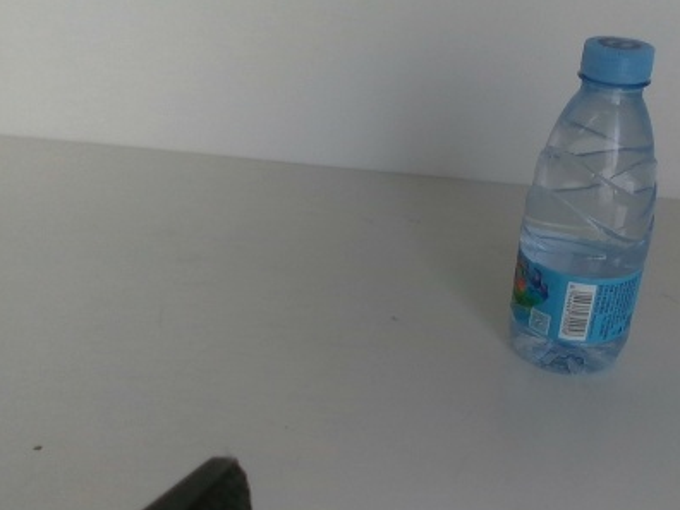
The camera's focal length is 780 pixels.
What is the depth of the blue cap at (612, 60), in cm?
34.5
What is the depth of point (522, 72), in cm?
59.1
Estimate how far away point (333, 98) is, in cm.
60.6
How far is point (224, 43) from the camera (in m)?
0.58
